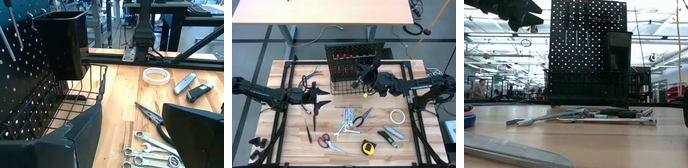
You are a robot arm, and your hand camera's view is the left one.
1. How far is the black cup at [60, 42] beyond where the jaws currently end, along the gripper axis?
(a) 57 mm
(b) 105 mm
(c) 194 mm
(c) 194 mm
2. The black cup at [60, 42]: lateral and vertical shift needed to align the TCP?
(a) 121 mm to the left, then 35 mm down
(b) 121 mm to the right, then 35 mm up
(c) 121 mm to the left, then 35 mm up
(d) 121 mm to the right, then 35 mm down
(c) 121 mm to the left, then 35 mm up
